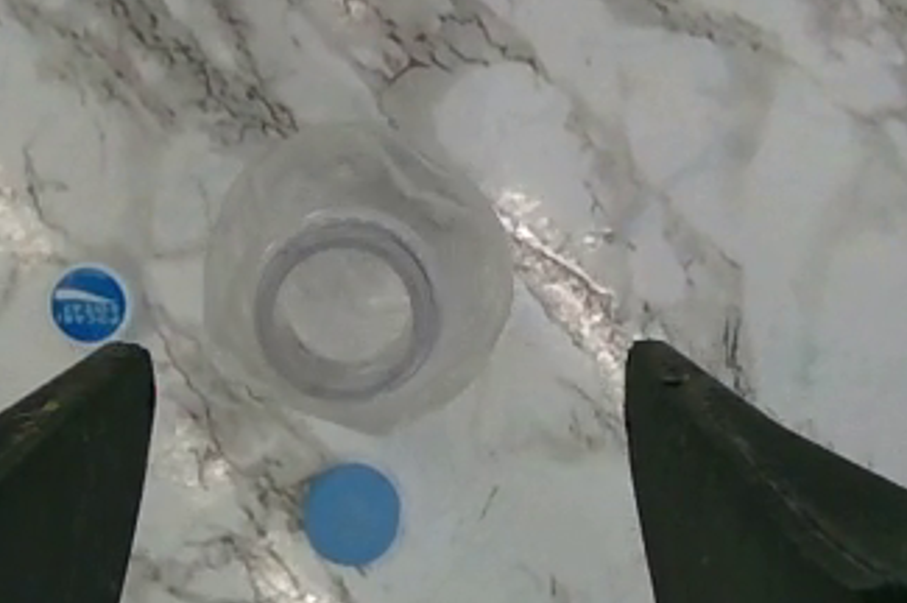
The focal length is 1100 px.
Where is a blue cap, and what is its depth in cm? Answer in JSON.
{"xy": [350, 503], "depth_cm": 36.6}
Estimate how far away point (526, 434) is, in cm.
37.6
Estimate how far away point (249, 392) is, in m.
0.37
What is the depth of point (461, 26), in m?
0.37
